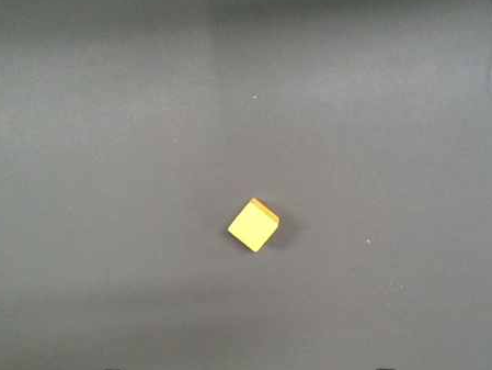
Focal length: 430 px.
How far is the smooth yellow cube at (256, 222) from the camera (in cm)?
57.7
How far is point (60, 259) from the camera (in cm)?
64.7
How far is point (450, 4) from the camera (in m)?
0.546
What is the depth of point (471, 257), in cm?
61.1
